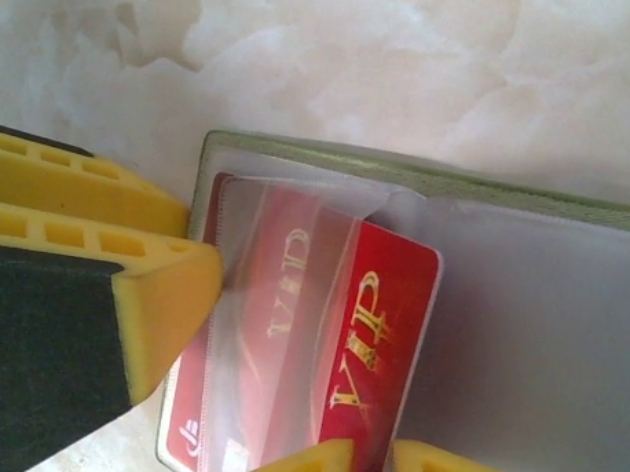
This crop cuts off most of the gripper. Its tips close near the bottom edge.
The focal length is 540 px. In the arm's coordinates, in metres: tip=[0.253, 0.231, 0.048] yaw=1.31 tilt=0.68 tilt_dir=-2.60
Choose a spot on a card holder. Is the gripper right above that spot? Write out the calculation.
Card holder: at (589, 341)
Spot straight below the gripper: (386, 459)
Gap right in the picture ≈ 0.029 m
Gap up in the picture ≈ 0.019 m
Picture right, in the arm's axes = (cos(yaw), sin(yaw)) = (cos(1.31), sin(1.31)) = (0.258, 0.966)
Picture up, in the arm's axes = (-sin(yaw), cos(yaw)) = (-0.966, 0.258)
Move = gap right × picture right + gap up × picture up = 0.029 × (0.258, 0.966) + 0.019 × (-0.966, 0.258) = (-0.011, 0.033) m
Goal = tip + move = (0.253, 0.231) + (-0.011, 0.033) = (0.242, 0.264) m
Distance to move = √((-0.011)² + 0.033²) = 0.035 m
Lined up (within 0.02 m)? 0.035 ≥ 0.02, so no
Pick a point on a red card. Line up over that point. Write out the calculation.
Red card: at (370, 326)
Spot straight below the gripper: (386, 459)
Gap right in the picture ≈ -0.005 m
Gap up in the picture ≈ 0.023 m
Picture right, in the arm's axes = (cos(yaw), sin(yaw)) = (cos(1.31), sin(1.31)) = (0.258, 0.966)
Picture up, in the arm's axes = (-sin(yaw), cos(yaw)) = (-0.966, 0.258)
Move = gap right × picture right + gap up × picture up = -0.005 × (0.258, 0.966) + 0.023 × (-0.966, 0.258) = (-0.024, 0.001) m
Goal = tip + move = (0.253, 0.231) + (-0.024, 0.001) = (0.229, 0.232) m
Distance to move = √((-0.024)² + 0.001²) = 0.024 m
Lined up already (within 0.02 m)? 0.024 ≥ 0.02, so no
